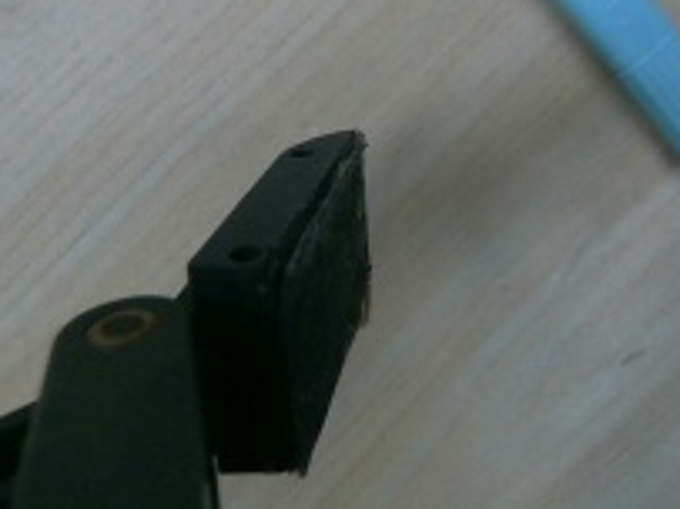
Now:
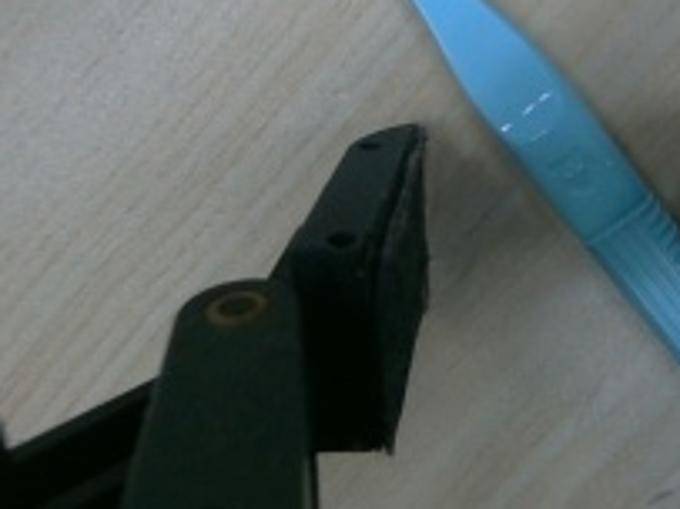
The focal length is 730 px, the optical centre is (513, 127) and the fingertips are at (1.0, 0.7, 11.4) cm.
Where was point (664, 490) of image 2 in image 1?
[640, 347]
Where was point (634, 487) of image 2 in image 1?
[612, 345]
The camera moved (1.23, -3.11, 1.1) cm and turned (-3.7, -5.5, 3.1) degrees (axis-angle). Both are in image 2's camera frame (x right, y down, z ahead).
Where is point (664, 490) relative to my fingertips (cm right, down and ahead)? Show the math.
In image 1: (640, 347)
Lens distortion: small
Corrected for the turn = (640, 347) rotated by (3.7, 5.5, -3.1) degrees = (721, 292)
Disparity in y = 292 - 490 = -198 px
Pixels from centre = 292 - 127 = 165 px
Depth = (focal length * move down - pixels from centre * move ahead) / disparity = (730 * (-3.11) - 165 * 1.1) / (-198) = (-2270.3 - 181.5) / (-198) = -2451.8 / (-198) = 12.4 cm
Right of the camera = (x - centre x) * depth / focal length = (664 - 513) * 12.4 / 730 = 2.6 cm
Down from the camera = (y - centre y) * depth / focal length = (490 - 127) * 12.4 / 730 = 6.2 cm
Offset = (right, down, depth) - fingertips = (2.6, 6.2, 12.4) - (1.0, 0.7, 11.4) = (1.6, 5.5, 1.0) cm
Between the fingers? no
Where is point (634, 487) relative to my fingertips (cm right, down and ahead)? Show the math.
In image 1: (612, 345)
Lens distortion: small
Corrected for the turn = (612, 345) rotated by (3.7, 5.5, -3.1) degrees = (693, 291)
Disparity in y = 291 - 487 = -196 px
Pixels from centre = 291 - 127 = 164 px
Depth = (focal length * move down - pixels from centre * move ahead) / disparity = (730 * (-3.11) - 164 * 1.1) / (-196) = (-2270.3 - 180.4) / (-196) = -2450.7 / (-196) = 12.5 cm
Right of the camera = (x - centre x) * depth / focal length = (634 - 513) * 12.5 / 730 = 2.1 cm
Down from the camera = (y - centre y) * depth / focal length = (487 - 127) * 12.5 / 730 = 6.2 cm
Offset = (right, down, depth) - fingertips = (2.1, 6.2, 12.5) - (1.0, 0.7, 11.4) = (1.1, 5.5, 1.1) cm
Between the fingers? no
